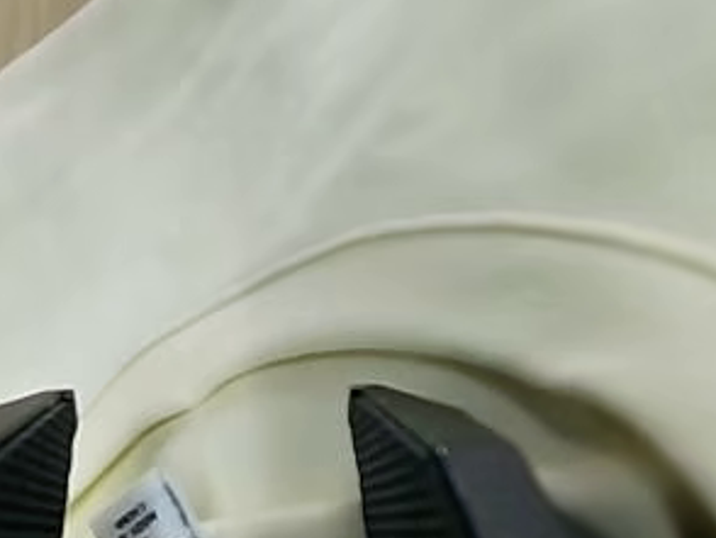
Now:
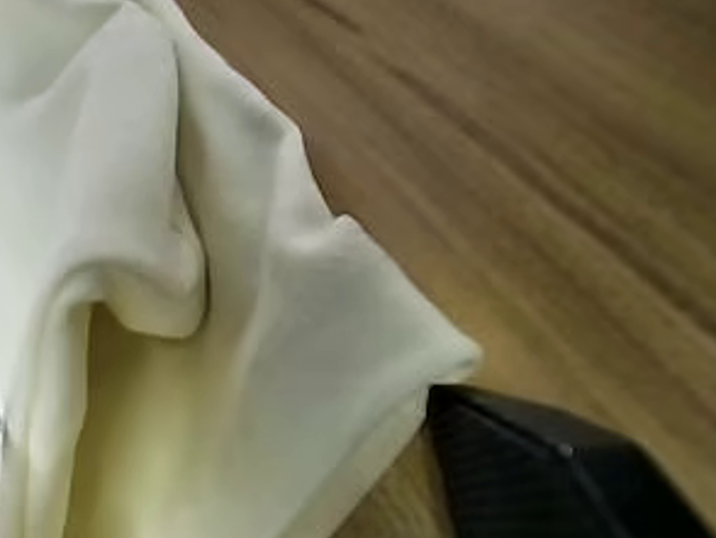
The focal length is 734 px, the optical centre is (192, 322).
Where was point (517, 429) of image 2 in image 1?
on the gripper
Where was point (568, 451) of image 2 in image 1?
on the gripper
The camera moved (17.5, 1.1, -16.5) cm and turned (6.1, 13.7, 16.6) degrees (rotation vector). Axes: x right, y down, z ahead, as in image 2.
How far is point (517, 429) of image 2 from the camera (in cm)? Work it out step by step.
Match in image 1: it moves with the camera, so can't triangulate
Estimated depth ~ 7.4 cm
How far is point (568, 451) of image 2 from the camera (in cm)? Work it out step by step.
Match in image 1: it moves with the camera, so can't triangulate
Estimated depth ~ 6.8 cm
